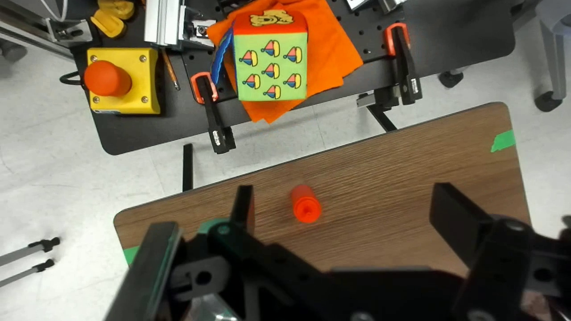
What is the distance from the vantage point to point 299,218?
0.424 meters

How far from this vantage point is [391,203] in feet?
1.753

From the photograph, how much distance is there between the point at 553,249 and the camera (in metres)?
0.111

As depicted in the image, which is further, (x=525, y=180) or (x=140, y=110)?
(x=525, y=180)

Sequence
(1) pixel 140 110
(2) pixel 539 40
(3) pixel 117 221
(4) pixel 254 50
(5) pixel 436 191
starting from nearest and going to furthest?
(5) pixel 436 191 → (4) pixel 254 50 → (1) pixel 140 110 → (3) pixel 117 221 → (2) pixel 539 40

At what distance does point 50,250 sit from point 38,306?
0.226 metres

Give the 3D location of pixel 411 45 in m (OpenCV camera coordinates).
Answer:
(0.178, -0.165, 0.464)

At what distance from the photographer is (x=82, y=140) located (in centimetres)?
113.4

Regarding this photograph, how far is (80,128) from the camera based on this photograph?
3.701 feet

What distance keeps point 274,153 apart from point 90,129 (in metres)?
0.640

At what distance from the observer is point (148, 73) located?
1.280 feet

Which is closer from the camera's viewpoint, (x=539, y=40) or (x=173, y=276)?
(x=173, y=276)

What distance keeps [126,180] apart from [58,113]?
12.54 inches

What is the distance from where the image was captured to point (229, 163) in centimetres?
119.3

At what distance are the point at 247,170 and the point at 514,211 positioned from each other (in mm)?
837

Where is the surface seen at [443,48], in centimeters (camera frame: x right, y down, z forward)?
(22.5, -16.2, 46.9)

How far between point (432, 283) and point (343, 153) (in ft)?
1.416

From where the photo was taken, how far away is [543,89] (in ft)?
4.119

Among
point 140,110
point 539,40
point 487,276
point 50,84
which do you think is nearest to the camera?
point 487,276

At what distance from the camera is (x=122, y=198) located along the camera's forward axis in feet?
3.830

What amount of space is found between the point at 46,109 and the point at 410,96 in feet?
3.919

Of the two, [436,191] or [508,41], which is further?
[508,41]

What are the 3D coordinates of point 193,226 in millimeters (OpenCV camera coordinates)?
(-142, 99, 502)
